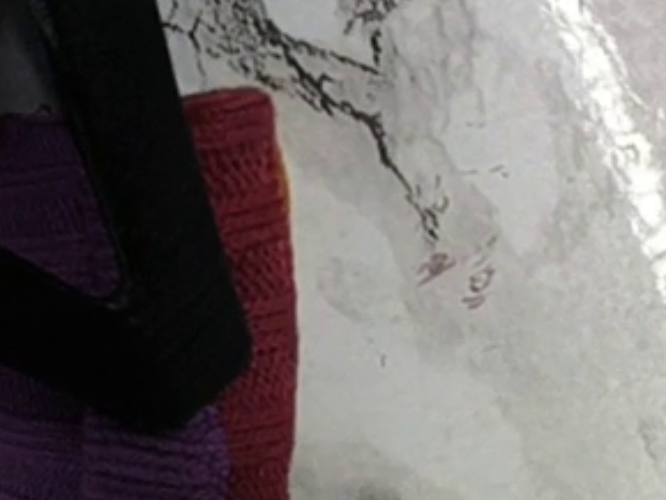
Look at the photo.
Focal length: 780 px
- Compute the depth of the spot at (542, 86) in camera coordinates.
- 10.2 cm
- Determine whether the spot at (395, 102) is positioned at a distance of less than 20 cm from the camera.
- yep
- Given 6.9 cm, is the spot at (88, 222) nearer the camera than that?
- nope
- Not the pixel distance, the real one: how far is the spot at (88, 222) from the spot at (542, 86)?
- 6.4 cm
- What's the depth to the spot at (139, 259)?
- 8.0 cm
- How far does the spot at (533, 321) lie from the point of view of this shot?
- 10.2 cm
